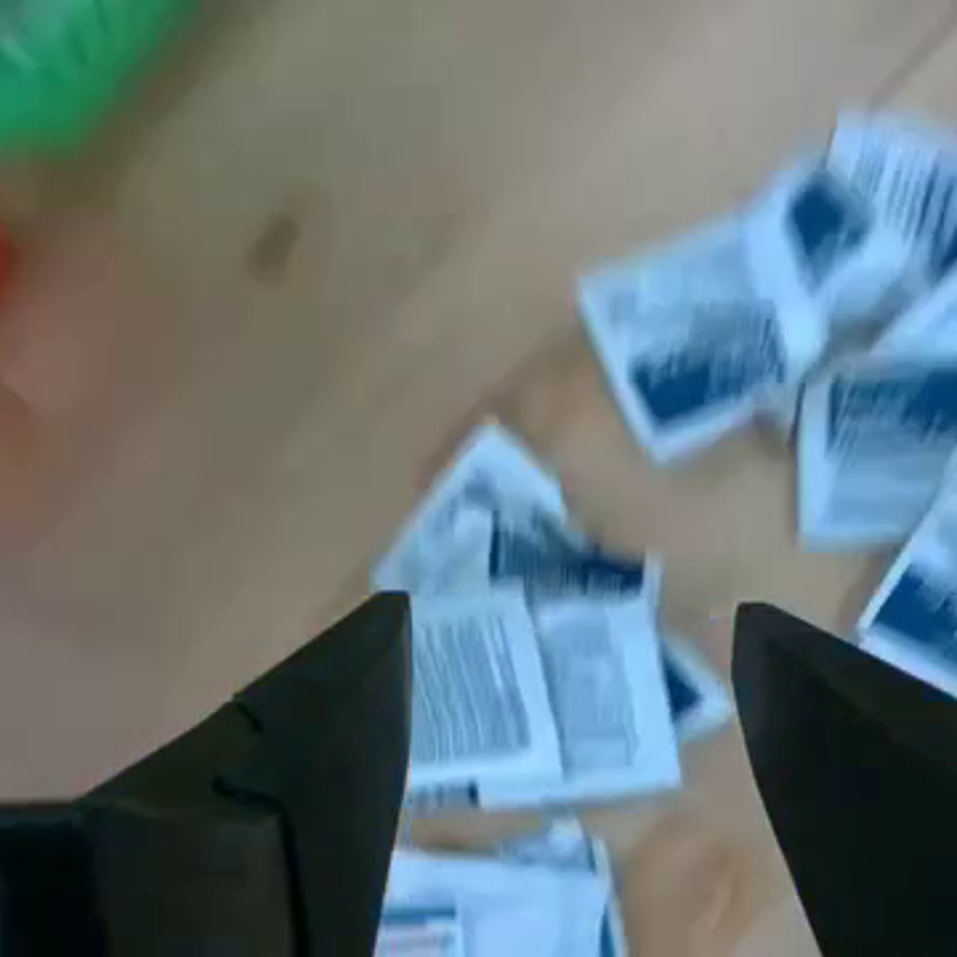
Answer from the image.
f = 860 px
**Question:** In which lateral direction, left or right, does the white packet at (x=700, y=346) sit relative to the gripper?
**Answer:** Right.

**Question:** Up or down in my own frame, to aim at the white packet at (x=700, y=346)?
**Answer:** Up.

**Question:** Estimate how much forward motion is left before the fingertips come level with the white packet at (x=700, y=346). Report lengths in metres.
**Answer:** About 0.109 m.

